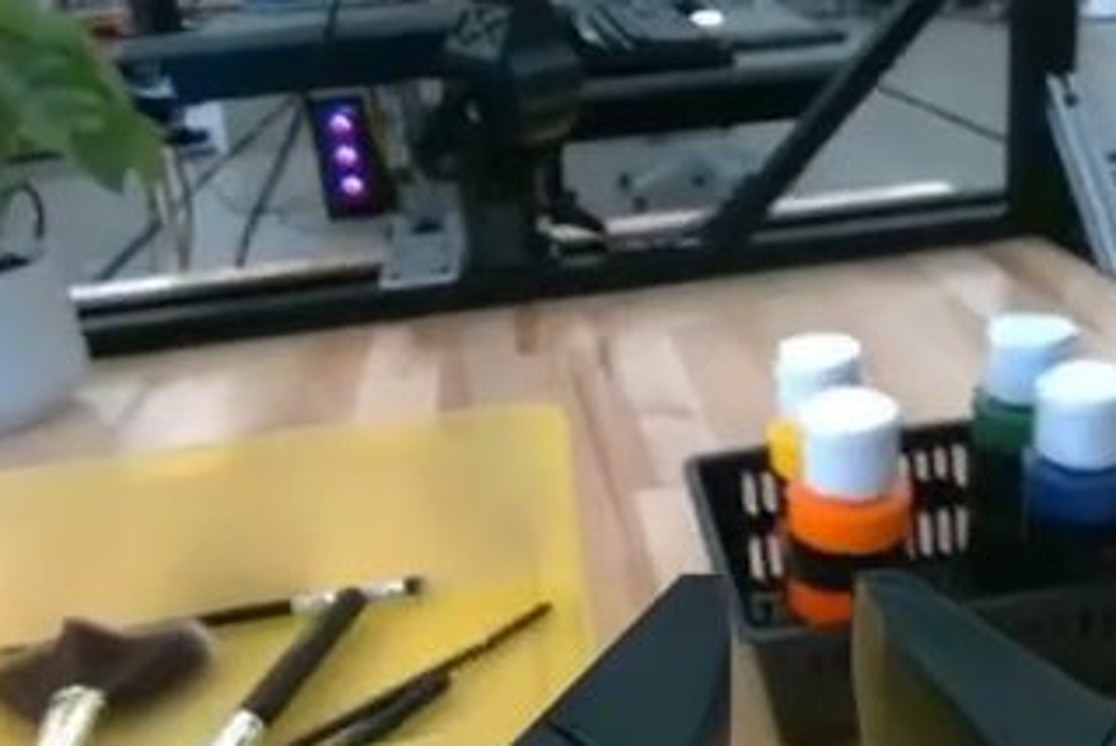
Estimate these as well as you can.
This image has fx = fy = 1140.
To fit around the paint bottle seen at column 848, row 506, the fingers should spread 3.4 cm.
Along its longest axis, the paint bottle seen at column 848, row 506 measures 6.4 cm.
